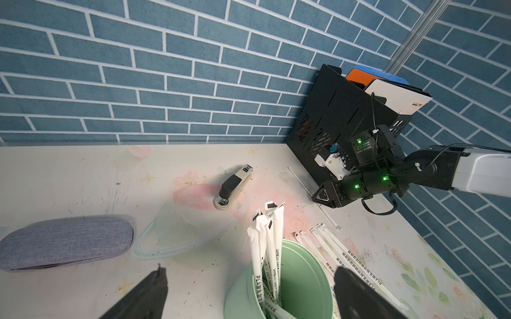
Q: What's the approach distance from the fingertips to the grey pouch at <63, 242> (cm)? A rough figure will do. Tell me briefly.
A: Still 13 cm.
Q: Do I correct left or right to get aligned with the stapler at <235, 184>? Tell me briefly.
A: Should be left.
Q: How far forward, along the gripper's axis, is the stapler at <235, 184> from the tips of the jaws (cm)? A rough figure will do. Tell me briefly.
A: About 30 cm, forward only.
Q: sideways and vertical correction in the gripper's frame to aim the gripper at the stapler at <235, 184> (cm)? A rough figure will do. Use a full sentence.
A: It's 3 cm to the left and 13 cm down in the gripper's frame.
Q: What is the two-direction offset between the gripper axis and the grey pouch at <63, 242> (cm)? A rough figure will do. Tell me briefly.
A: It's 28 cm to the left and 12 cm down.
